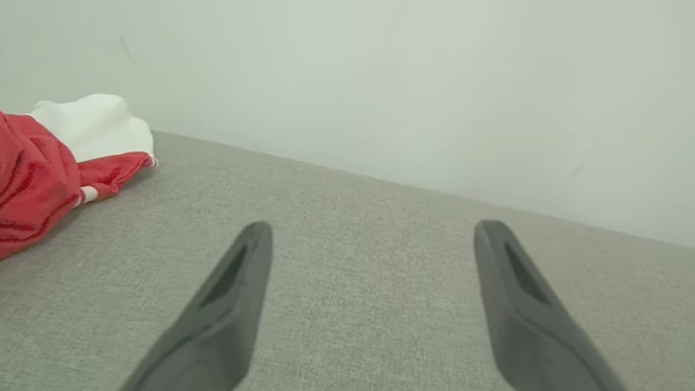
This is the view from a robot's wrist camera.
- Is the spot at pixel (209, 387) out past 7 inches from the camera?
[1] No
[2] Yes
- 1
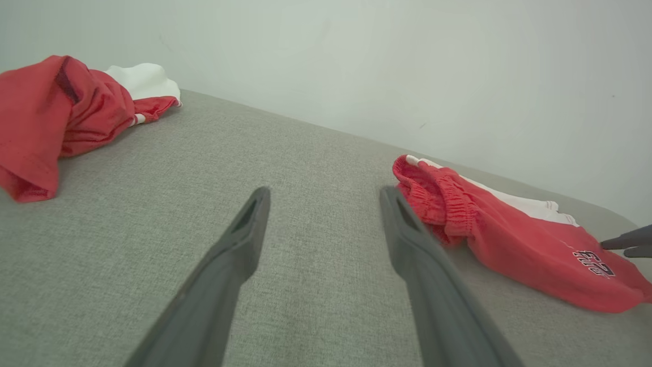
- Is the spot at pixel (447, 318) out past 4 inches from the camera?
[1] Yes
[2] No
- 2
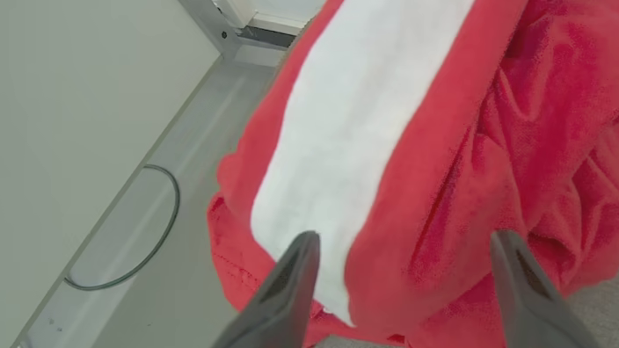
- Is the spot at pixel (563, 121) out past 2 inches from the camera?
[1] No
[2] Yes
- 2
